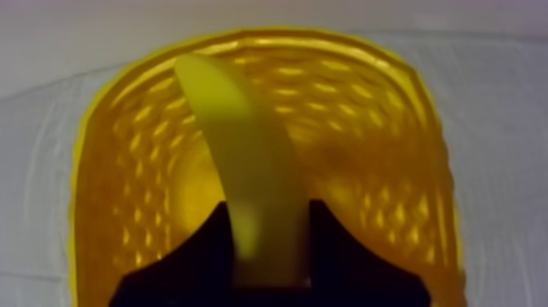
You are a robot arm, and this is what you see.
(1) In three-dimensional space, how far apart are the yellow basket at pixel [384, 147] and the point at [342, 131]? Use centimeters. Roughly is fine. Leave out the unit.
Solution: 3
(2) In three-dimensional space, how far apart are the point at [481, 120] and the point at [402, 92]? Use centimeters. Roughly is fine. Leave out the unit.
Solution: 14
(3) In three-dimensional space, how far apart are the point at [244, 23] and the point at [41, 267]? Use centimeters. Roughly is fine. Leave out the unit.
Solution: 30
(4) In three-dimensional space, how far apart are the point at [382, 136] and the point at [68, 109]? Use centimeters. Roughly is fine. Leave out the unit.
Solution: 29
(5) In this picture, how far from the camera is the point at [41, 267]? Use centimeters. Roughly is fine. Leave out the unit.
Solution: 22
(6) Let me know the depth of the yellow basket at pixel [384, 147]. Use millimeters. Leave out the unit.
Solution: 193
